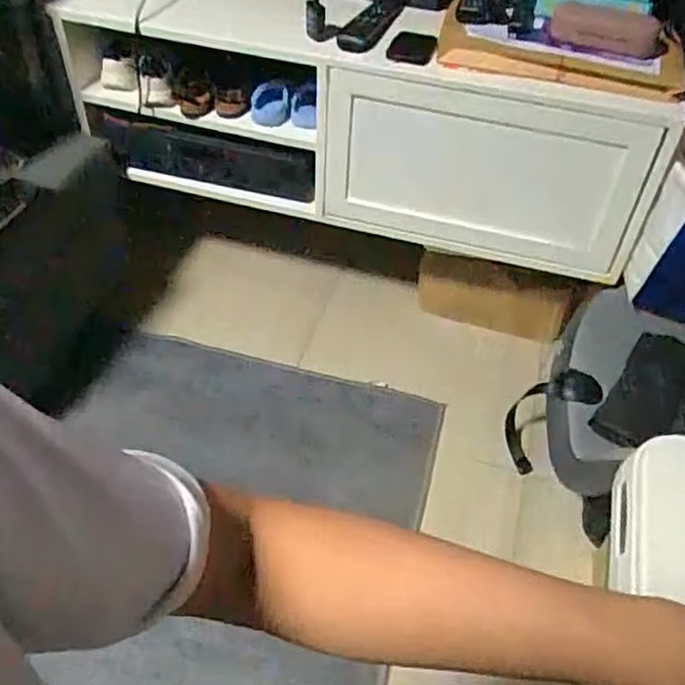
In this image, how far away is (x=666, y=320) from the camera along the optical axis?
1.230m

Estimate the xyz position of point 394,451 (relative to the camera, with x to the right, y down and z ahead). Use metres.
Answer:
(0.108, 0.214, 1.380)

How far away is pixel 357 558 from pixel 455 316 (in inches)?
47.81

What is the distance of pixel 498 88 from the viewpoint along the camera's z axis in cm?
104.4

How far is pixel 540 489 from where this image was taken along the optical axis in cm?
130.5

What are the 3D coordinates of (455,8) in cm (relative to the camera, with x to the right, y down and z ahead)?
(20.4, -60.1, 116.9)

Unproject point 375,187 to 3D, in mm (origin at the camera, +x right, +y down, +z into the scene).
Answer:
(63, -292, 1251)

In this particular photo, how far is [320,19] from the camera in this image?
1.126m

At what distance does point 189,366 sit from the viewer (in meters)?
1.426

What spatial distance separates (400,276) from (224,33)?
69.9 centimetres

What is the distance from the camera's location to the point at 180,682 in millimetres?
1036

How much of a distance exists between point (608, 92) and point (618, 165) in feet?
0.398

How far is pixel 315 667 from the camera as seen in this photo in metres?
1.045

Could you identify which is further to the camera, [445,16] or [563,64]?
[445,16]

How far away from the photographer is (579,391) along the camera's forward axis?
1211mm

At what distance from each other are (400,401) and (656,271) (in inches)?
21.62

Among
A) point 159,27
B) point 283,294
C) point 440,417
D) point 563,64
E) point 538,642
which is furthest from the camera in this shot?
point 283,294

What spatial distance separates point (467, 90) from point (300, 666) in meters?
0.919

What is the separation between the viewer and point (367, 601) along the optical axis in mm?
387

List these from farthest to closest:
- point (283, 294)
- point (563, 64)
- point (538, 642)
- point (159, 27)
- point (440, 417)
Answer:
point (283, 294)
point (440, 417)
point (159, 27)
point (563, 64)
point (538, 642)

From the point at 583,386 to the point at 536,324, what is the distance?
29.1 cm

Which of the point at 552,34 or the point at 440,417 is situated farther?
the point at 440,417

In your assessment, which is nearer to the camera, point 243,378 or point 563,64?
point 563,64
